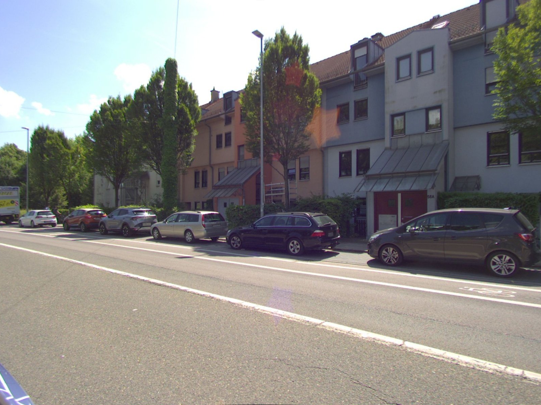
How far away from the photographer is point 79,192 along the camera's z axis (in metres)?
62.6

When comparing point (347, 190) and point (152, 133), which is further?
point (152, 133)

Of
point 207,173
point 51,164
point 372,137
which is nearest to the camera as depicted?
point 372,137

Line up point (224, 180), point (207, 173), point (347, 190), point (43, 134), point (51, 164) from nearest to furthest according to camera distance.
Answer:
1. point (347, 190)
2. point (224, 180)
3. point (207, 173)
4. point (51, 164)
5. point (43, 134)

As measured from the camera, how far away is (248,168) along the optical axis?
2383cm

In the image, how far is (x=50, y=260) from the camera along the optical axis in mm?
9269

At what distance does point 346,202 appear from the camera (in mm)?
16591

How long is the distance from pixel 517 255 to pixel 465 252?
1049mm

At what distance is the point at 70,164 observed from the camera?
35.3 metres

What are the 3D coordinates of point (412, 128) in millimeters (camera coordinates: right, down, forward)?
(6774, -3440, 16306)

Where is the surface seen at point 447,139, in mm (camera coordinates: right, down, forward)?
(7842, -2740, 15168)

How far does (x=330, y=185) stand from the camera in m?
20.4

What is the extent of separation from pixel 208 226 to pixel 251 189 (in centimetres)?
735

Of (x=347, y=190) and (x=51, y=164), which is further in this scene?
(x=51, y=164)

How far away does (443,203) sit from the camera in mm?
13829

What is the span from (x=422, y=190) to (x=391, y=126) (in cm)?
435

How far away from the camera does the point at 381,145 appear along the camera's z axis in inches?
720

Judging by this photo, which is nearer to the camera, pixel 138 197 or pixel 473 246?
pixel 473 246

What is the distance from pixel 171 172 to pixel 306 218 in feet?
47.6

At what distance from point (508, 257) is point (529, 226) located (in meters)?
0.82

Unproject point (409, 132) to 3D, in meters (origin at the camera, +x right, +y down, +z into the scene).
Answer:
(6.68, -3.27, 16.31)

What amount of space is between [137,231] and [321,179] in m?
11.2

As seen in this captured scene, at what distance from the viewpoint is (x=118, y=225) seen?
63.3 feet
